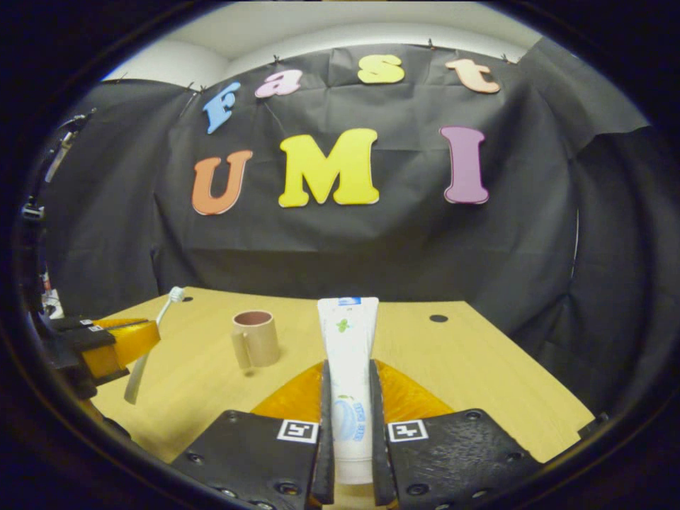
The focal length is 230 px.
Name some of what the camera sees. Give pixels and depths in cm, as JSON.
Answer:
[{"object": "toothpaste", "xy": [348, 353], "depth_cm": 13.7}]

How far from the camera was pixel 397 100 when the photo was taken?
24.94 inches

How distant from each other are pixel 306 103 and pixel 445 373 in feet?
3.44

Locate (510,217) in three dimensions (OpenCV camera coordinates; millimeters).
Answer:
(522, -136, 546)

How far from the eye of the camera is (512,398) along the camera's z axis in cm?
18.0

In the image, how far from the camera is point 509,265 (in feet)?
1.84

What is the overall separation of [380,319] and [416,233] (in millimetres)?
312

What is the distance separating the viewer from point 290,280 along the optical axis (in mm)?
768

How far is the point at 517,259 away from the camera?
1.792 ft

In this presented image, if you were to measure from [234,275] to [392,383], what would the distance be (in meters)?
0.83

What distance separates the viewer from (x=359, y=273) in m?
0.72

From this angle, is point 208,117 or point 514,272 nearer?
point 514,272

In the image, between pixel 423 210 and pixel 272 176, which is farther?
pixel 272 176

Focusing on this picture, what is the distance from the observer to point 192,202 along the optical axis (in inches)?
33.45

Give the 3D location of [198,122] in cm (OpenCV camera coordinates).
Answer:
(-78.0, -81.6, 83.1)

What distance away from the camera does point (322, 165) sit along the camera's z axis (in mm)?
720

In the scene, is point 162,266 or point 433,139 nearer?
point 433,139

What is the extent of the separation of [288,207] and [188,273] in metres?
0.61
